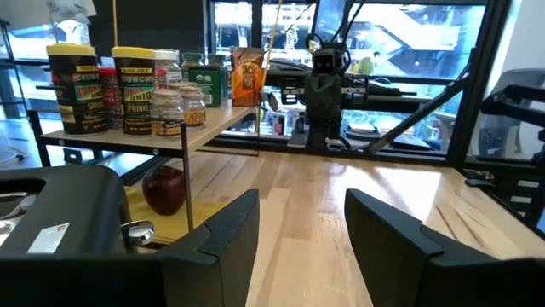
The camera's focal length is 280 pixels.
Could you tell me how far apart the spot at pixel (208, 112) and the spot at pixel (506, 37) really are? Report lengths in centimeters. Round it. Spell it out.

Sixty-eight centimetres.

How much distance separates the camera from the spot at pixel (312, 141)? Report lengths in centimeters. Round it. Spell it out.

Seventy-seven centimetres.

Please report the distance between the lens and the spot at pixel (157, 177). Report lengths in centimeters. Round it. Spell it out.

Forty-two centimetres.

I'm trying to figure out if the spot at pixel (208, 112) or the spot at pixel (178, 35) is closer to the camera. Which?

The spot at pixel (208, 112).

